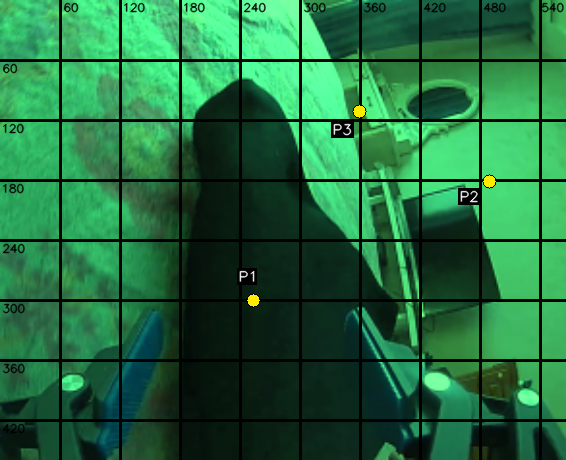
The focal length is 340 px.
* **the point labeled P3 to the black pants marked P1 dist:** 266 centimetres.
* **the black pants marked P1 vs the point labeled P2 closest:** The black pants marked P1.
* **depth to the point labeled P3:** 254 centimetres.
